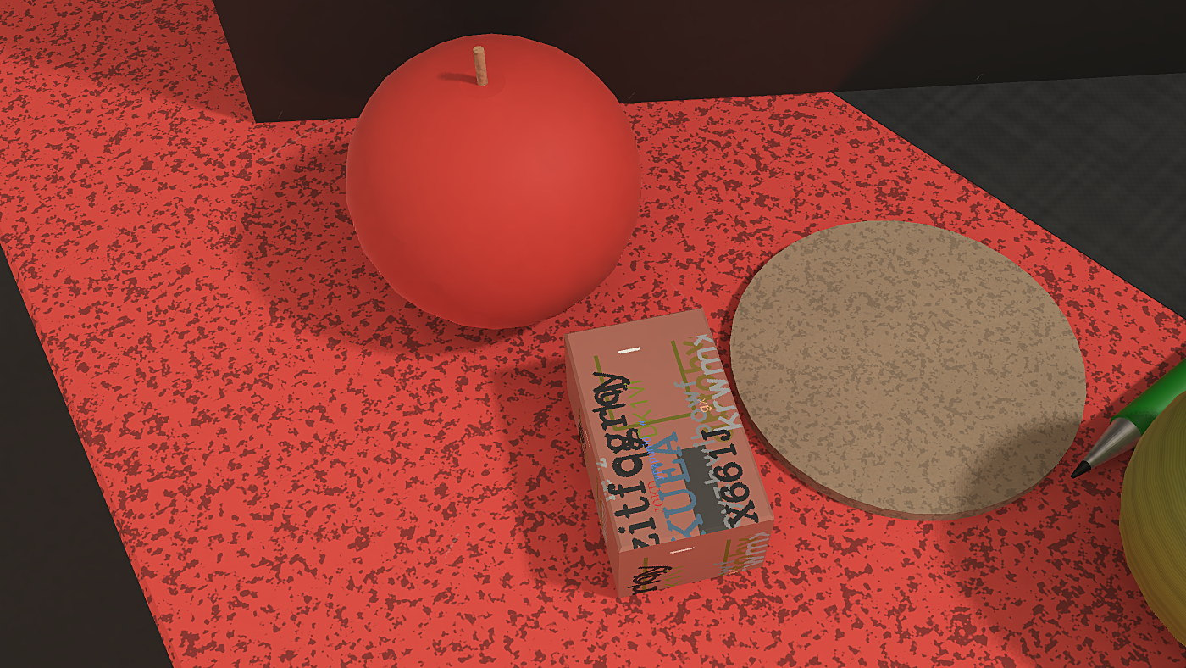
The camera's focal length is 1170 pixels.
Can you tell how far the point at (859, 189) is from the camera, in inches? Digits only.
13.9
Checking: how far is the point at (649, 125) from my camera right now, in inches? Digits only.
14.6
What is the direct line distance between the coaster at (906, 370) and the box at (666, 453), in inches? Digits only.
3.1
